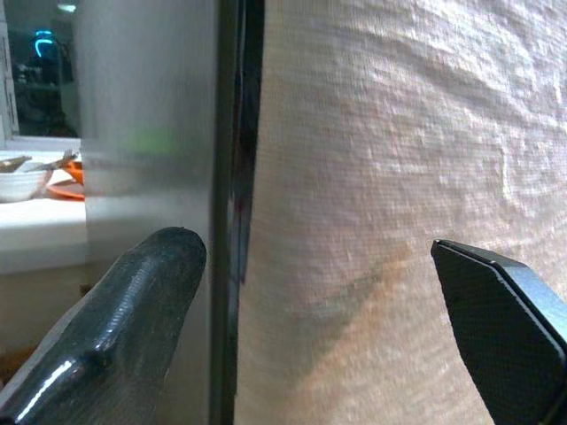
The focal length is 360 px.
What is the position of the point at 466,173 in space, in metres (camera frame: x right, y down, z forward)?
(0.061, -0.013, 0.122)

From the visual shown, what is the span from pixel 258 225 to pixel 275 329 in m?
0.032

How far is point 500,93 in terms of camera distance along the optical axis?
120 millimetres

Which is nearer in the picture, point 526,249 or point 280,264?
point 280,264

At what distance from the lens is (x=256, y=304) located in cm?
10.9

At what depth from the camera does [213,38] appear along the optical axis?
108mm

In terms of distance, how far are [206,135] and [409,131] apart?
2.53 inches

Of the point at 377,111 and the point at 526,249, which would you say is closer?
the point at 377,111

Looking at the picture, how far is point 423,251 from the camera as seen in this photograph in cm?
12.0

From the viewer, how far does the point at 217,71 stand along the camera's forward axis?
4.29 inches

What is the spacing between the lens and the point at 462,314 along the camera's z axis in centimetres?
8.6

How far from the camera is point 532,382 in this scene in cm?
6.3

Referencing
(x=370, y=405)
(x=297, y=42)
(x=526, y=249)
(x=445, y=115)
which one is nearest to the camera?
(x=297, y=42)

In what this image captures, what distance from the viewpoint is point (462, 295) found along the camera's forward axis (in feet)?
0.285

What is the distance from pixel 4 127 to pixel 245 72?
1.037m

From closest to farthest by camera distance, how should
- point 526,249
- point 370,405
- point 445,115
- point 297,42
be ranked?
1. point 297,42
2. point 445,115
3. point 370,405
4. point 526,249

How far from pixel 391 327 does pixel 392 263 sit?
2.6 cm

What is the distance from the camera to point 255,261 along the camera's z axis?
0.349 ft

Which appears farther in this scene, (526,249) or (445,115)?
(526,249)

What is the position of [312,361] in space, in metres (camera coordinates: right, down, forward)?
(0.008, 0.046, 0.110)

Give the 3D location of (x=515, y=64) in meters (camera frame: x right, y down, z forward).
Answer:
(0.077, -0.050, 0.120)

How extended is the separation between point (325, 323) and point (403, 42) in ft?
0.262

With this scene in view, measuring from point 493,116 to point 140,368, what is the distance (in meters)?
0.127
